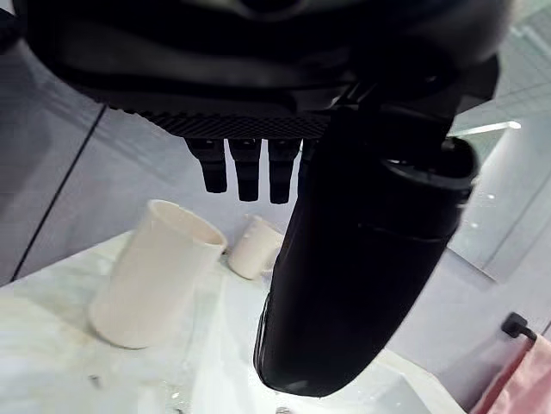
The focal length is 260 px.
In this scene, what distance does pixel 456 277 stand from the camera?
0.65 metres

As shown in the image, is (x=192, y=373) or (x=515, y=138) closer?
(x=192, y=373)

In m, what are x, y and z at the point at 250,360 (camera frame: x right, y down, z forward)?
(-0.069, 0.263, 0.493)

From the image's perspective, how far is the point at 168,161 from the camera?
0.55 m

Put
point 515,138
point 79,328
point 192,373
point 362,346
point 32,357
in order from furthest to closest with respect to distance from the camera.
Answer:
point 515,138
point 192,373
point 79,328
point 32,357
point 362,346

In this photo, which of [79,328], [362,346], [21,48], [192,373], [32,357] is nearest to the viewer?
[362,346]

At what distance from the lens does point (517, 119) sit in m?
0.61

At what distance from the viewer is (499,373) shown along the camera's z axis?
67.6cm

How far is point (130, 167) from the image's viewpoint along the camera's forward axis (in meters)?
0.55

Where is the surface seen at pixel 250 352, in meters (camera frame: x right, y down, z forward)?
(-0.067, 0.249, 0.494)

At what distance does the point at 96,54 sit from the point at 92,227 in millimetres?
646

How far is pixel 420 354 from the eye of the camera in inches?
26.78

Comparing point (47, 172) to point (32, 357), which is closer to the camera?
point (32, 357)

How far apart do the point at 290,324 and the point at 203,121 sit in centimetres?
5.9

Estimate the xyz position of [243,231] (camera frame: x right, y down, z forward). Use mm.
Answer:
(-98, 31, 589)

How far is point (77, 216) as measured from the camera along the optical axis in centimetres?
55.9

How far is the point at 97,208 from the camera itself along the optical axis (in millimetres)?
559

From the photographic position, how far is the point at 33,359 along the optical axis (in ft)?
0.56

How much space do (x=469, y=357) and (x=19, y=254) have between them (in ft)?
3.57

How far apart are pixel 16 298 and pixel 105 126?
44.3 cm

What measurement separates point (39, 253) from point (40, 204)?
4.11 inches

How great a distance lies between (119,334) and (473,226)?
0.72 metres
